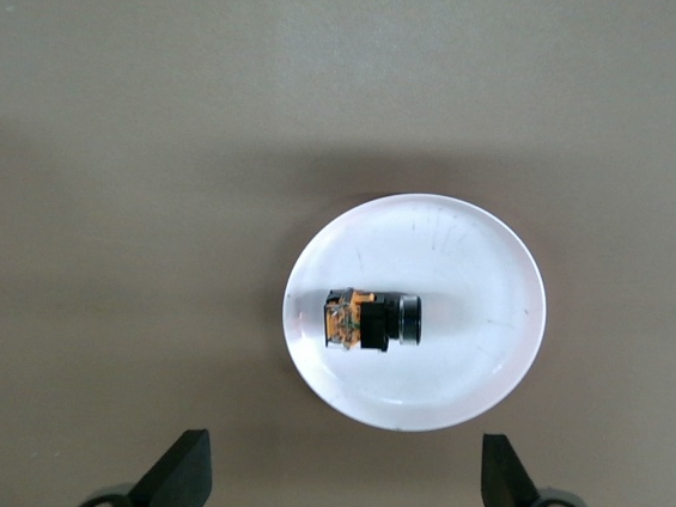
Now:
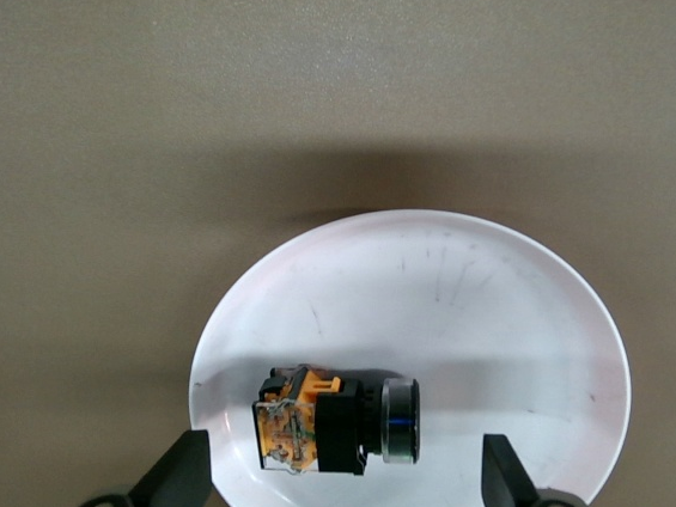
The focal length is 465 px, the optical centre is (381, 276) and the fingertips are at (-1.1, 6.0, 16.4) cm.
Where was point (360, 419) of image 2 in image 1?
[386, 317]
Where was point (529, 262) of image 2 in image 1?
[488, 227]
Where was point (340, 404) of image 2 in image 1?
[374, 308]
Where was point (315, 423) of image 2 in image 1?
[360, 318]
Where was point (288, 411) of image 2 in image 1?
[345, 311]
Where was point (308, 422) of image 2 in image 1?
[356, 317]
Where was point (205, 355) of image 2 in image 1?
[294, 278]
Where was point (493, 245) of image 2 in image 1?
[467, 216]
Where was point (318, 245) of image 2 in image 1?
[363, 214]
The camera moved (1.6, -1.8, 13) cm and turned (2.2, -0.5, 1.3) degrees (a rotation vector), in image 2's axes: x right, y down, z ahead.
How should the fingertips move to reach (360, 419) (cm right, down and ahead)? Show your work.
Same point in image 1: (386, 317)
Lens distortion: small
Corrected for the turn = (386, 317) rotated by (-2.2, 0.5, -1.3) degrees = (391, 335)
Disparity in y = 335 − 419 = -84 px
Pixels from centre = 335 − 276 = 59 px
Depth = (focal length × move down − pixels from centre × move ahead) / disparity = (465 × (-1.8) − 59 × 13) / (-84) = (-837 − 767) / (-84) = -1604 / (-84) = 19.1 cm
Right of the camera = (x − centre x) × depth / focal length = (360 − 381) × 19.1 / 465 = -0.9 cm
Down from the camera = (y − centre y) × depth / focal length = (419 − 276) × 19.1 / 465 = 5.9 cm
Offset = (right, down, depth) − fingertips = (-0.9, 5.9, 19.1) − (-1.1, 6.0, 16.4) = (0.2, -0.1, 2.7) cm
Between the fingers? no
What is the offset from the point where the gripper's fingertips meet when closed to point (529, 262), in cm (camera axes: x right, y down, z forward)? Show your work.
Same point in image 1: (488, 227)
Lens distortion: small
Corrected for the turn = (488, 227) rotated by (-2.2, 0.5, -1.3) degrees = (491, 242)
Disparity in x = 491 − 529 = -38 px
Pixels from centre = 491 − 381 = 110 px
Depth = (focal length × move right − pixels from centre × move ahead) / disparity = (465 × 1.6 − 110 × 13) / (-38) = (744 − 1430) / (-38) = -686 / (-38) = 18.1 cm
Right of the camera = (x − centre x) × depth / focal length = (529 − 381) × 18.1 / 465 = 5.8 cm
Down from the camera = (y − centre y) × depth / focal length = (262 − 276) × 18.1 / 465 = -0.5 cm
Offset = (right, down, depth) − fingertips = (5.8, -0.5, 18.1) − (-1.1, 6.0, 16.4) = (6.9, -6.5, 1.7) cm
Between the fingers? no
